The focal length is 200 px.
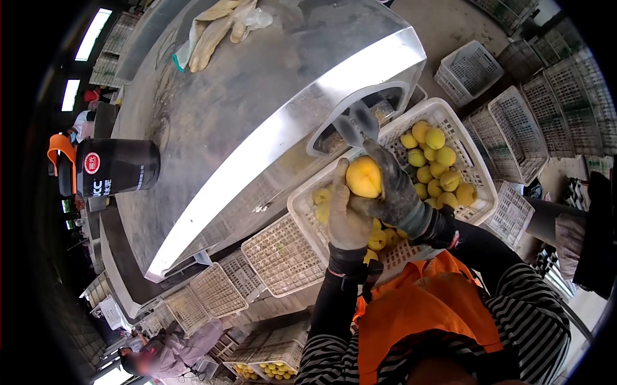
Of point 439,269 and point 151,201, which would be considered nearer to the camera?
point 151,201

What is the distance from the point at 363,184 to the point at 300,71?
0.596 feet

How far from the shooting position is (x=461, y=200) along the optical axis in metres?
0.499

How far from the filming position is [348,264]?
33.2 centimetres

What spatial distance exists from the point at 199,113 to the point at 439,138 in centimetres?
60.3

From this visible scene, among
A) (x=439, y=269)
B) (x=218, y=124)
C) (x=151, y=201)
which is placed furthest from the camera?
(x=439, y=269)

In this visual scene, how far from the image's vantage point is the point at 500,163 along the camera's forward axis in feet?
3.011

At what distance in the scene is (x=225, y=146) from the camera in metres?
0.227

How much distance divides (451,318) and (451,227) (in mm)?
159

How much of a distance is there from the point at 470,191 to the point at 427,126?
0.253 m

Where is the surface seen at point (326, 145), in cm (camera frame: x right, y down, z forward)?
(-0.1, -11.5, 42.3)

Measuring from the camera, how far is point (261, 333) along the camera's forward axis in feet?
5.390

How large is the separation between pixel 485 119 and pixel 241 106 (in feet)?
4.132

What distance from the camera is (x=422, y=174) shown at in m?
0.651

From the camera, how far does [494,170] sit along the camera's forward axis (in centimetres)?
103.2

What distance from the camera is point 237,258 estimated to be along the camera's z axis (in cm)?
114.9

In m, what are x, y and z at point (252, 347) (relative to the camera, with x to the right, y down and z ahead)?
(-0.734, 1.463, 1.436)

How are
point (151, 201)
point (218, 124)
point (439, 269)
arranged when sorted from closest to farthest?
1. point (218, 124)
2. point (151, 201)
3. point (439, 269)

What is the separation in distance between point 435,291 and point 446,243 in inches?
3.40

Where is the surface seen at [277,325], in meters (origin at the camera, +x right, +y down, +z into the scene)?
(-0.477, 1.228, 1.592)

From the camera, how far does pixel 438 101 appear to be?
1.340 feet
